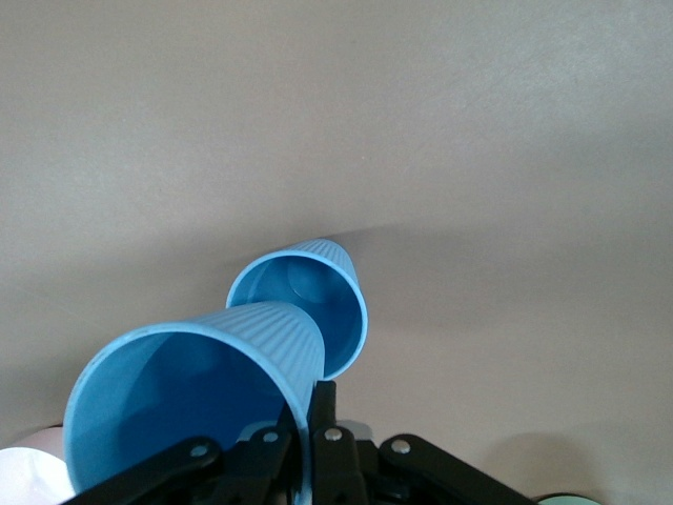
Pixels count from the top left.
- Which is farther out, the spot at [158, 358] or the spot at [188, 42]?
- the spot at [188, 42]
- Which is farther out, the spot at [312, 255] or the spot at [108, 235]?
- the spot at [108, 235]
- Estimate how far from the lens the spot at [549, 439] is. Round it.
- 36cm
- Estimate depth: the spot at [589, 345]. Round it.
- 33cm
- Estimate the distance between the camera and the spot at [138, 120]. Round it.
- 32cm
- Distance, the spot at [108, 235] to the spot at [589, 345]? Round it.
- 41cm
